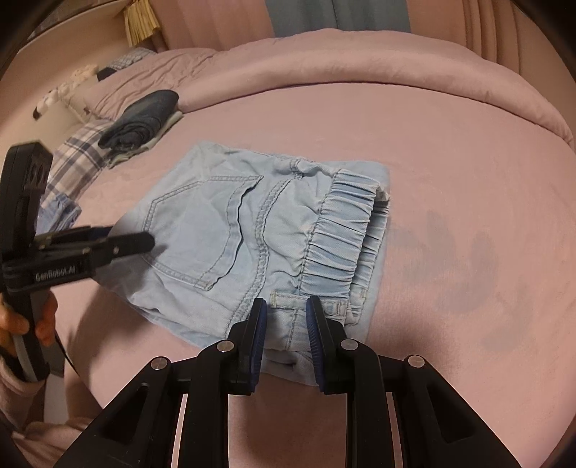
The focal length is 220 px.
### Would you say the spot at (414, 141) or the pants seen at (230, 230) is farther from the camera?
spot at (414, 141)

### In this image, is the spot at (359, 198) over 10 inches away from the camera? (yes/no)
no

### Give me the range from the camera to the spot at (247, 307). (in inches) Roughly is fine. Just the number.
5

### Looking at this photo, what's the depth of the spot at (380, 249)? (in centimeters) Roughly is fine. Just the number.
14

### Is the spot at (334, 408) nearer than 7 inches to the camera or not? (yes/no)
yes

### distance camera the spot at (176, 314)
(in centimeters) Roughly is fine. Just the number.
14

